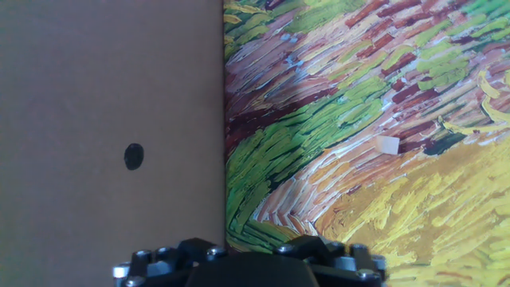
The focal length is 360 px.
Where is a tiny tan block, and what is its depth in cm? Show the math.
Location: (386, 143)
Opposite edges: (376, 143), (397, 146)
Apparent size = √((397 - 376)² + (146 - 143)²) = 21 px
Physical size ≈ 2.3 cm
Depth = focal length · physical size / apparent size = 360 · 2.3 / 21 = 39.4 cm
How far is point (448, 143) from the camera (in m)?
0.427
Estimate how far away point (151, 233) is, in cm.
30.9
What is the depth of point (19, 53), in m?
0.212
